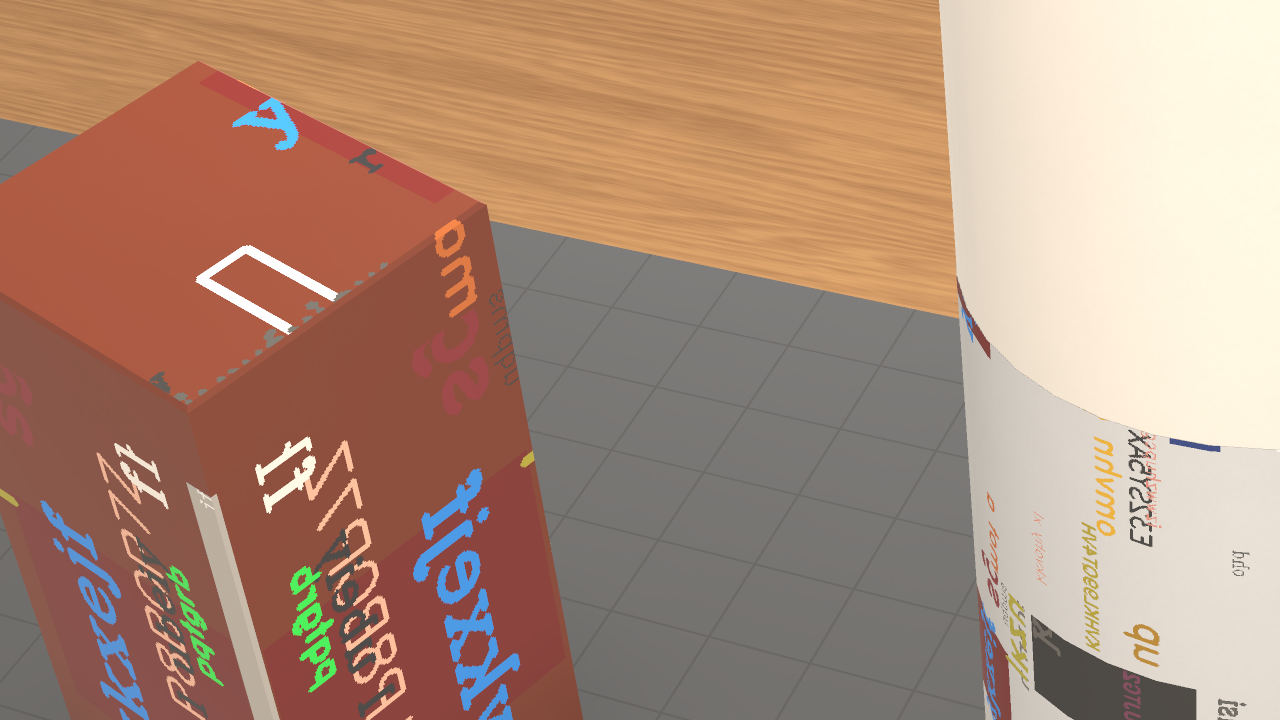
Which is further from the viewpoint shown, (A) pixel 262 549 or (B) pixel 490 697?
(B) pixel 490 697

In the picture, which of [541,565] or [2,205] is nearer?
[2,205]

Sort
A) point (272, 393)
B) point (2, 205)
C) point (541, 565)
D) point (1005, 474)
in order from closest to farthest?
point (1005, 474) < point (272, 393) < point (2, 205) < point (541, 565)

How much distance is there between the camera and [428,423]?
509 millimetres

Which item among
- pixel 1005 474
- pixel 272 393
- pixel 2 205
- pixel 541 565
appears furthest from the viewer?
pixel 541 565

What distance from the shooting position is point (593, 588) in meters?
0.62

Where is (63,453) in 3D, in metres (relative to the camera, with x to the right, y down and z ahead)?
(-0.097, 0.016, 0.511)

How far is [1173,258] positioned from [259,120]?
19.7 cm

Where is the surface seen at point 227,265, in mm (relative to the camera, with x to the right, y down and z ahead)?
(-67, -15, 492)

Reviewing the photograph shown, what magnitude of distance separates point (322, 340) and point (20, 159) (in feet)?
0.99

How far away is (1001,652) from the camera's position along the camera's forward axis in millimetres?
461

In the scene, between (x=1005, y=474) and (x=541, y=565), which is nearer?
(x=1005, y=474)

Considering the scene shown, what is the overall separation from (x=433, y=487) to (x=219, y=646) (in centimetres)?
4.5

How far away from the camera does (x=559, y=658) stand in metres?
0.56

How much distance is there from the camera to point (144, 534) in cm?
50.5

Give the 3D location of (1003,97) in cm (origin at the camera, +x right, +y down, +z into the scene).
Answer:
(4.6, -3.3, 38.6)

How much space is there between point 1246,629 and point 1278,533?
1.9 cm

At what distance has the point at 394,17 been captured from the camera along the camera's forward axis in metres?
1.99

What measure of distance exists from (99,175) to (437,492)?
7.9 cm

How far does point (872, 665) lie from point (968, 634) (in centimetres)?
2.0

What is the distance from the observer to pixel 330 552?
1.649ft

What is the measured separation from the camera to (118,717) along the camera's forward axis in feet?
1.85

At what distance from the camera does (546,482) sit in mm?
643
